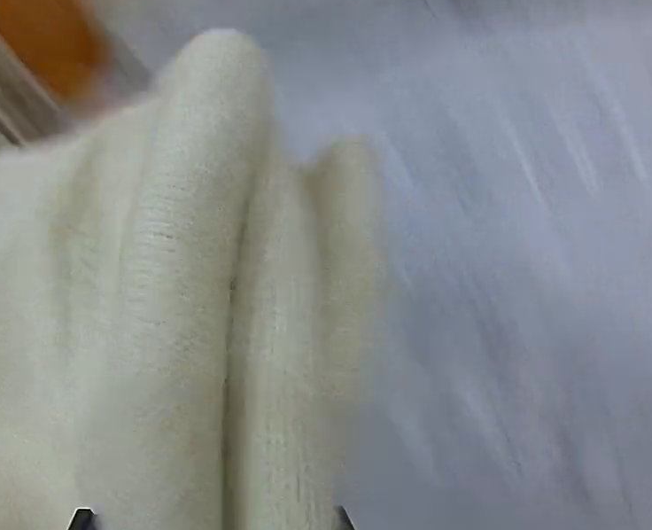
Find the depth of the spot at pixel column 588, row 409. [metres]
About 0.255 metres from the camera.
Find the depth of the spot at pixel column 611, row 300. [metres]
About 0.293 metres from the camera.
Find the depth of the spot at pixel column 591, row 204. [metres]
About 0.348 metres from the camera.
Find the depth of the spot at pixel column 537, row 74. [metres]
About 0.481 metres from the camera.
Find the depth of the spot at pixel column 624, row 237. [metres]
About 0.320 metres from the camera.
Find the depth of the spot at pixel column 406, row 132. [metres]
About 0.475 metres from the camera.
